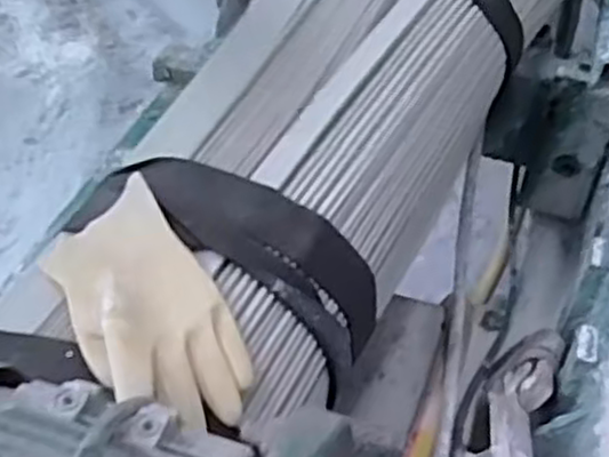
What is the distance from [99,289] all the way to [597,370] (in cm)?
40.7

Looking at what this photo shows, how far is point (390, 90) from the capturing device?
76.2 cm

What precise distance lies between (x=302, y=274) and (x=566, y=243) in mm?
505

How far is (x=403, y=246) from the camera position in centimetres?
75.6

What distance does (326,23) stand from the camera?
81.4 cm

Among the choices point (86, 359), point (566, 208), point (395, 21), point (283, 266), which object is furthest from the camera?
point (566, 208)

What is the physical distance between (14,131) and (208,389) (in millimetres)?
1212

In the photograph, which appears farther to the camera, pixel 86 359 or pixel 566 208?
pixel 566 208

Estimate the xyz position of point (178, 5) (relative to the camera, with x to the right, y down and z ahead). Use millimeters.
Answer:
(-300, -533, 2013)

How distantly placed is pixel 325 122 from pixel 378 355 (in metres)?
0.33

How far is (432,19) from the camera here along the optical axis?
80.2cm

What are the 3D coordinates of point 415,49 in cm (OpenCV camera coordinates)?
(10.3, -16.7, 78.2)

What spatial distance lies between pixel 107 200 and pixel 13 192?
898 mm

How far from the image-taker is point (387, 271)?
2.414ft

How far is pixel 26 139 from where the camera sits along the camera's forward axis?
1622 mm

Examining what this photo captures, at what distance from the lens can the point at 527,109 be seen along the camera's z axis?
39.98 inches

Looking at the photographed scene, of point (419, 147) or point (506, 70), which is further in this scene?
point (506, 70)

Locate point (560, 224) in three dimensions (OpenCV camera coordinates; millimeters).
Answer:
(321, -5, 1048)

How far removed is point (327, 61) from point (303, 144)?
10.9 cm

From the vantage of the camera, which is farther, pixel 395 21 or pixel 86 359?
pixel 395 21

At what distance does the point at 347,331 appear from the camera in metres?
0.66

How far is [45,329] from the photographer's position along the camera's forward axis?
0.63 meters

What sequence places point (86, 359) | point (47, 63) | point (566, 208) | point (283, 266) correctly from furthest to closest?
point (47, 63), point (566, 208), point (283, 266), point (86, 359)
